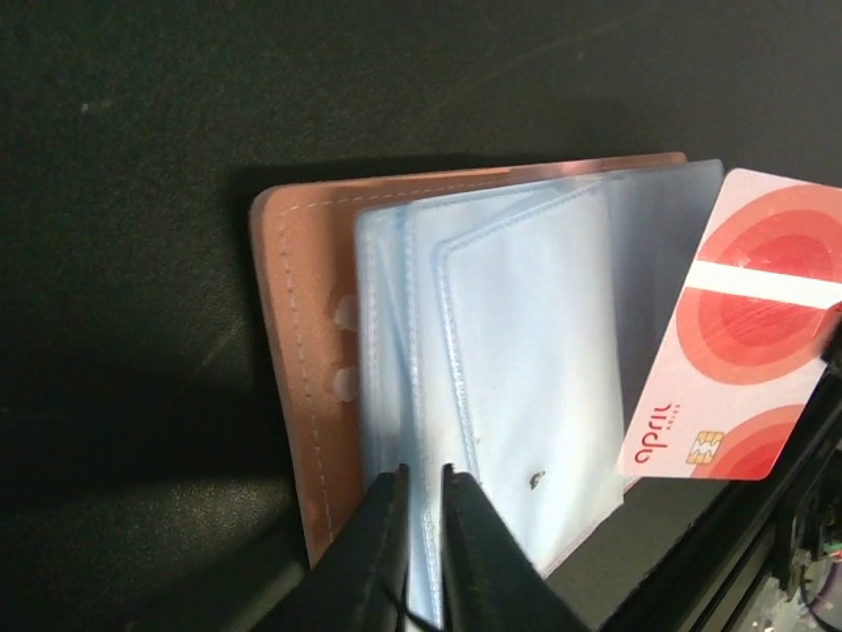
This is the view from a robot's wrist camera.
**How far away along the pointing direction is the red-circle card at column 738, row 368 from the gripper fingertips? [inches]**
1.9 inches.

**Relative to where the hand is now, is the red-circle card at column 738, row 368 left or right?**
Right.

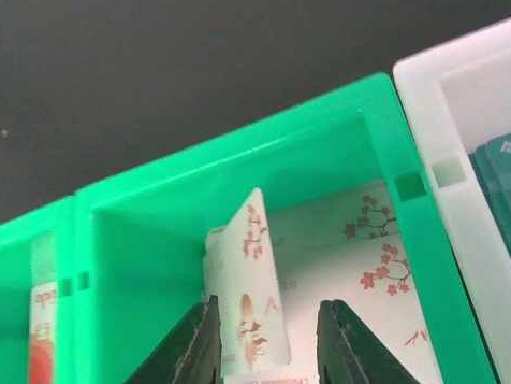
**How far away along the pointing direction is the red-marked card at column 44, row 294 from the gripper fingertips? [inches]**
4.4 inches.

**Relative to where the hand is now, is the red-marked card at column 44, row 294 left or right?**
Left.

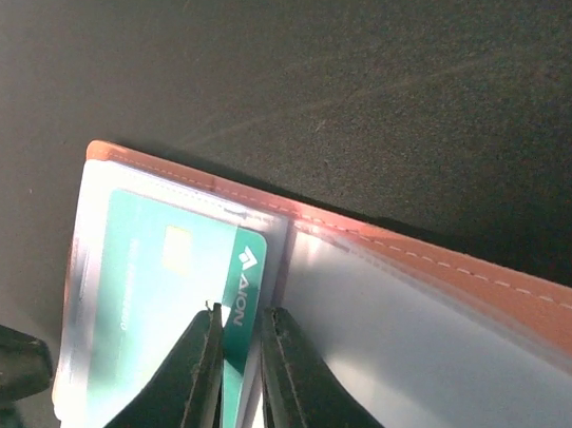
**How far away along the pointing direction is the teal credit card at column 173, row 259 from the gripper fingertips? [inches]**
0.6 inches.

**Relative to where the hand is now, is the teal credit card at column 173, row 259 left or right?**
Left.

